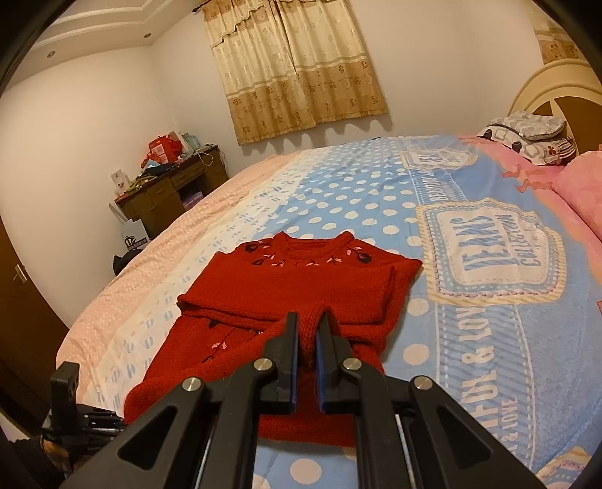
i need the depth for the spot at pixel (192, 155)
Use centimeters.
Somewhere near 205.9 cm.

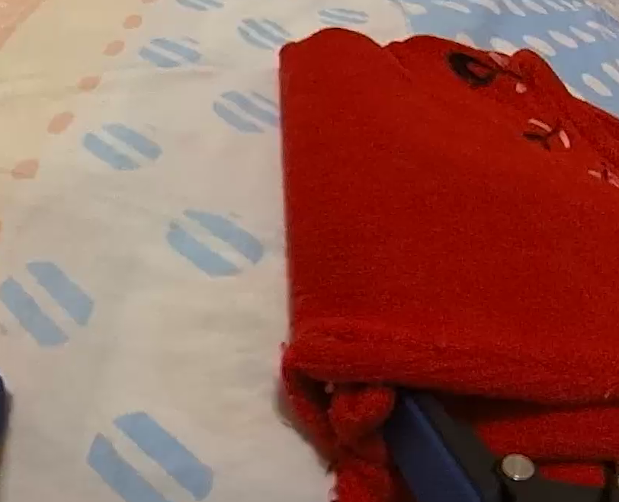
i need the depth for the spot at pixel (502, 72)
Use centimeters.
Somewhere near 23.6 cm.

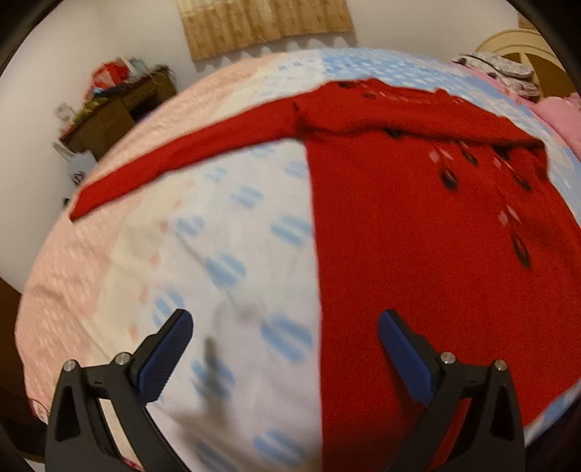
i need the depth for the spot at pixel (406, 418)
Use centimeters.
Somewhere near 7.7 cm.

